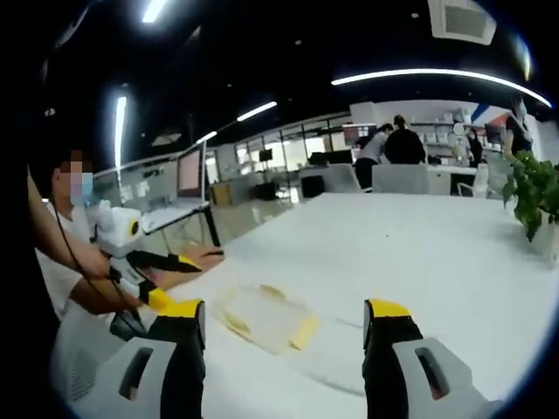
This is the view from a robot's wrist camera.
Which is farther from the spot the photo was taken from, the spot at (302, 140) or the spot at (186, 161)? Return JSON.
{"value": "spot at (302, 140)"}
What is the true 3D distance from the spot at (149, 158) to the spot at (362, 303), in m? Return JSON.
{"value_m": 5.79}
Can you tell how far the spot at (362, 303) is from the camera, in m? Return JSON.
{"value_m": 0.28}
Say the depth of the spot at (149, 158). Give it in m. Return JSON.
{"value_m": 4.11}
